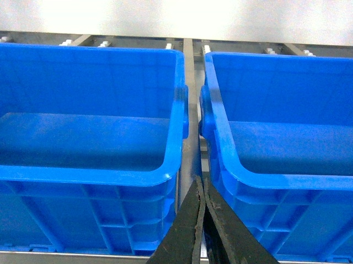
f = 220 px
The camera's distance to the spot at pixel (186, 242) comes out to 6.3 cm.
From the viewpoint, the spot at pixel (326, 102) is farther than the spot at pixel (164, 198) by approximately 28.2 cm.
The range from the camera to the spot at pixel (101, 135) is 47.4 cm.
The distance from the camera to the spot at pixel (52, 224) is 23.6 cm.
